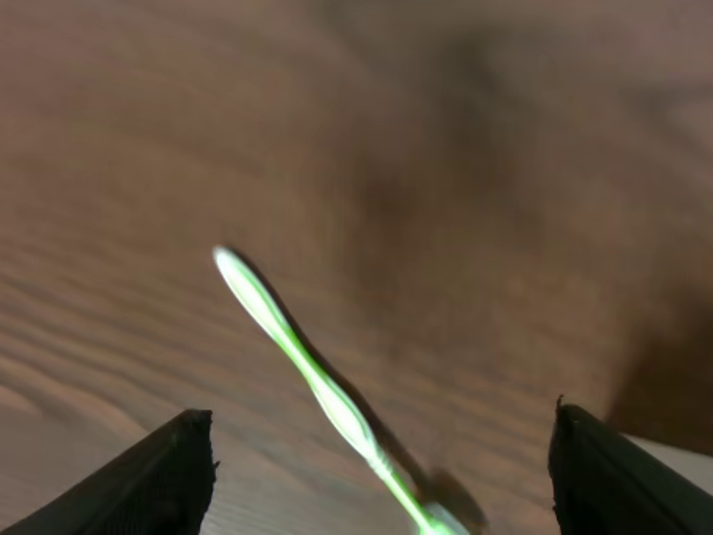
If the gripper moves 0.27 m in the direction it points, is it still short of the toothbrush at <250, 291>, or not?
no
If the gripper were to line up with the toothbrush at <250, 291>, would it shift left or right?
left
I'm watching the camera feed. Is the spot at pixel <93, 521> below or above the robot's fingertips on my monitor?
below
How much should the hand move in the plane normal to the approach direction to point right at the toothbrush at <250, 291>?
left by 0.059 m, down by 0.056 m
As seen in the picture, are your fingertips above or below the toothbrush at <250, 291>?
below
